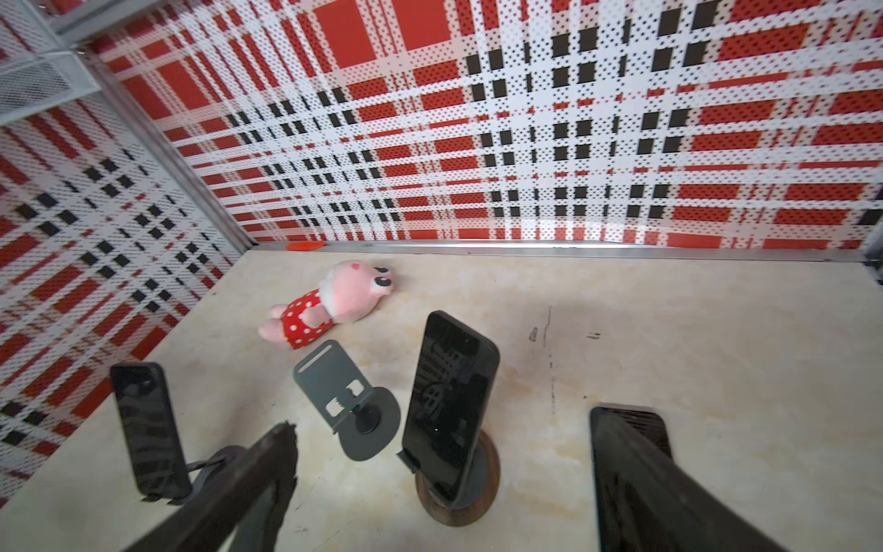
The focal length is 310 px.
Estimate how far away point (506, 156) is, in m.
0.50
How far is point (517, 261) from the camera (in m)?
0.53
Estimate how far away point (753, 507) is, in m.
0.26
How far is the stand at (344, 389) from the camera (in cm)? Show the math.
True size ≈ 14.1 cm
Opposite edges: (316, 348), (384, 446)
Size in the image = sqrt((384 - 316)^2 + (446 - 348)^2) = 119 px
Depth = focal length * true size / size in the image = 310 * 14.1 / 119 = 36.7 cm
